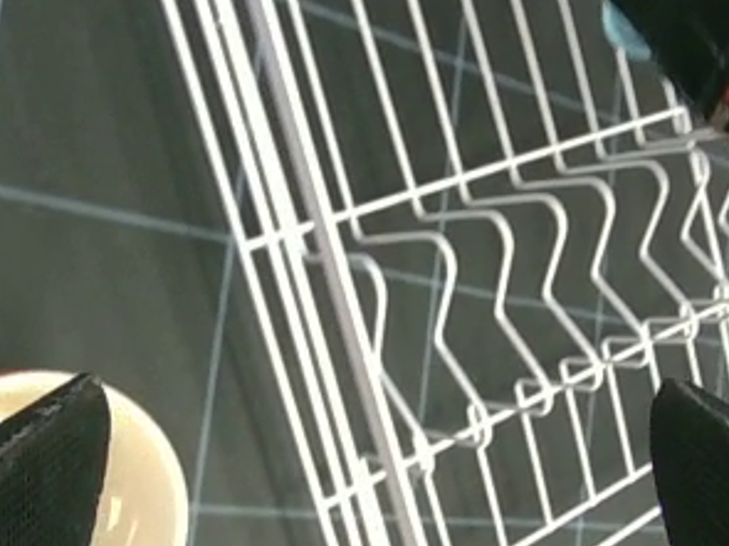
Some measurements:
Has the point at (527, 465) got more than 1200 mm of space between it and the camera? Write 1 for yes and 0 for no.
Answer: 0
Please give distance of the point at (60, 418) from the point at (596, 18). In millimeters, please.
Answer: 453 mm
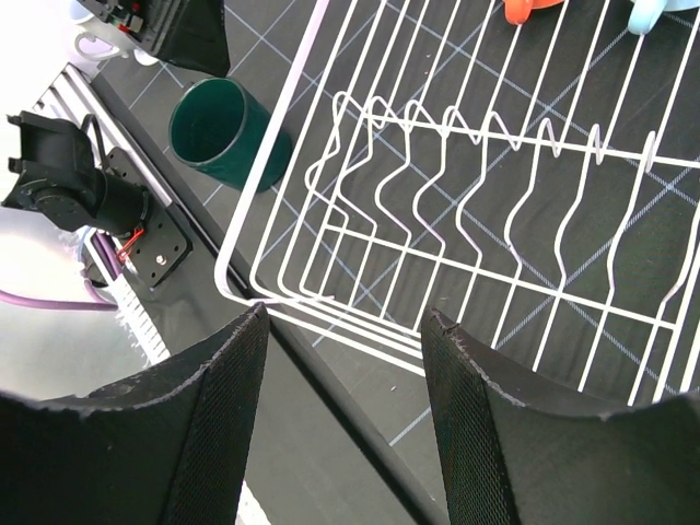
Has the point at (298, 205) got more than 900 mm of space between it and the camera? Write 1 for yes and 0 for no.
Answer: 0
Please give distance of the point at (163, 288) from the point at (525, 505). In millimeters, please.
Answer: 464 mm
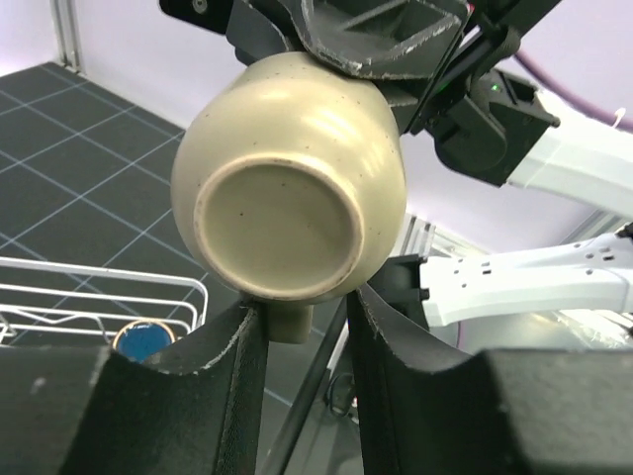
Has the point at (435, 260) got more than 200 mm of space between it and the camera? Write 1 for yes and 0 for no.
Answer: 1
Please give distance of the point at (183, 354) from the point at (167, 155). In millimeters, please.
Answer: 644 mm
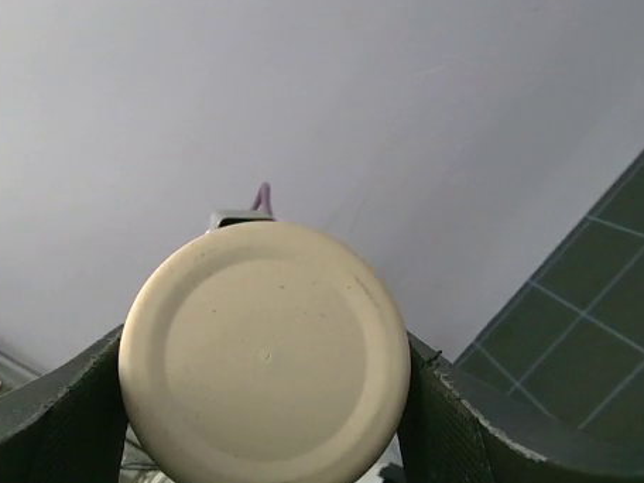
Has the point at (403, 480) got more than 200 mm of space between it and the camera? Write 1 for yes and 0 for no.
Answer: 1
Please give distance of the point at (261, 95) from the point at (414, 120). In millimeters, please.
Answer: 196 mm
